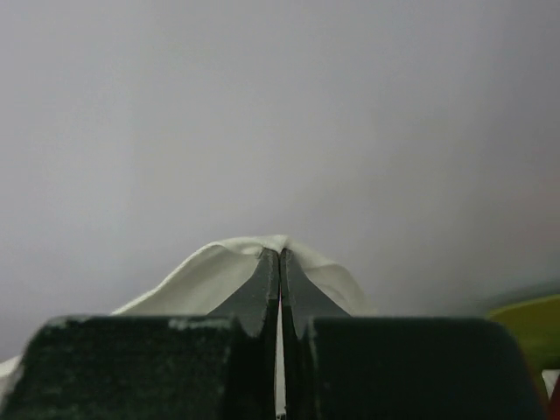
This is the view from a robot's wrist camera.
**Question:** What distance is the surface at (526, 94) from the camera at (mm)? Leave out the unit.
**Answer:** 275

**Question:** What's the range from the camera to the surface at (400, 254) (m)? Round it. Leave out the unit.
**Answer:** 0.39

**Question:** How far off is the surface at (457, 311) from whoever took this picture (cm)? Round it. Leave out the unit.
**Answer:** 46

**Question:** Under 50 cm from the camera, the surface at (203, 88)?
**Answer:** yes

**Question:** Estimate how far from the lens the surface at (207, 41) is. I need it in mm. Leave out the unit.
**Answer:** 258

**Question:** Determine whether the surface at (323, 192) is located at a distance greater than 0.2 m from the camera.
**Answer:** yes

